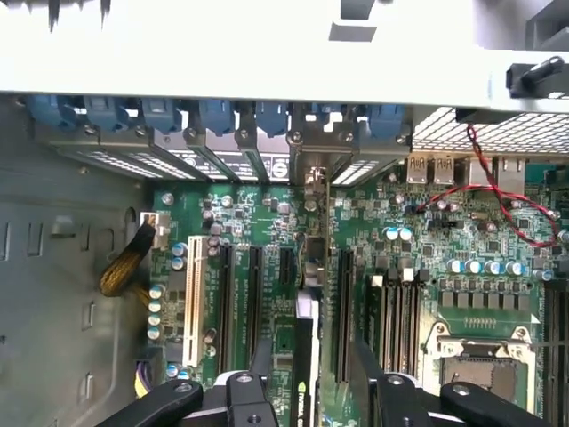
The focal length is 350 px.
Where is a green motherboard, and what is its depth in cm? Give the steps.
Location: (413, 282)
Endpoints: (161, 302), (542, 302)
Span in pixels = 542 - 161 = 381 px
Real span ≈ 26.6 cm
Distance from the camera = focal length * real span / span in pixels = 350 * 26.6 / 381 = 24.4 cm
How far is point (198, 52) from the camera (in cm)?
9.6
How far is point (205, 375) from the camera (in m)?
0.24
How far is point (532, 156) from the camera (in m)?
0.21
